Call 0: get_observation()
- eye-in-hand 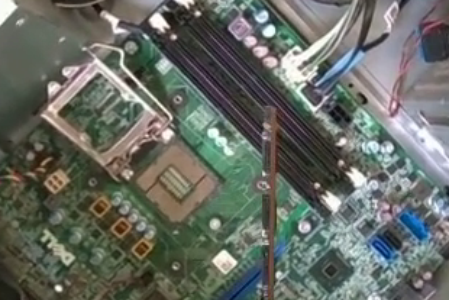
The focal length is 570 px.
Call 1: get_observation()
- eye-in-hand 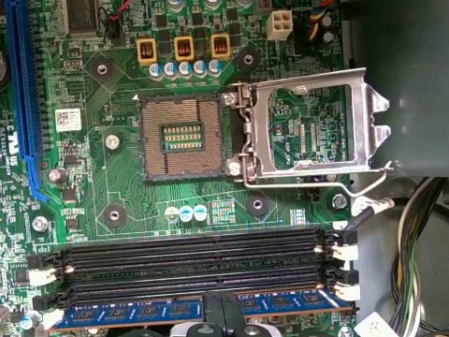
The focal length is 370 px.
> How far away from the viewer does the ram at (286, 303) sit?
17.6 centimeters
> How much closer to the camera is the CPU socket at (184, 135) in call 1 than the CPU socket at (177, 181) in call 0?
16.9 centimeters
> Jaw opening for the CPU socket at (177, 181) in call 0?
3.9 centimeters
